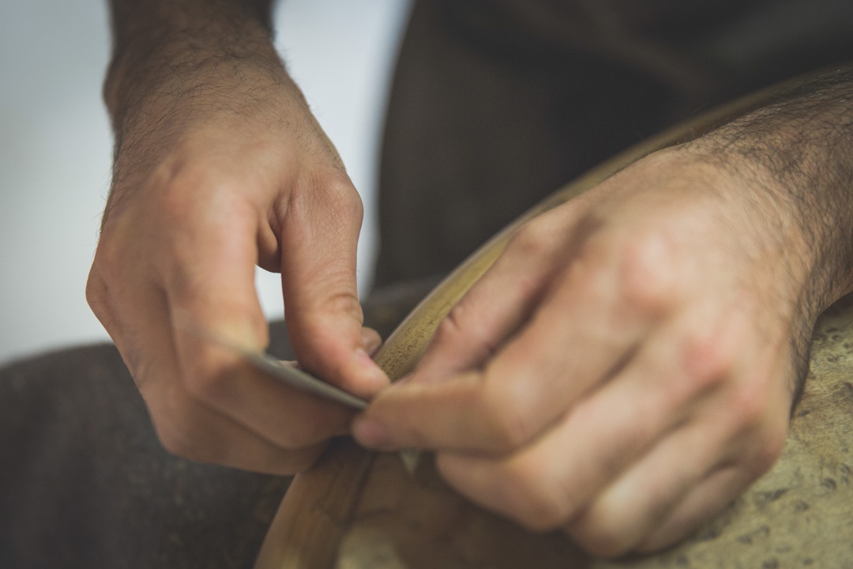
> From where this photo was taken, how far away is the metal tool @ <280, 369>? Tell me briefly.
That's 22.5 centimeters.
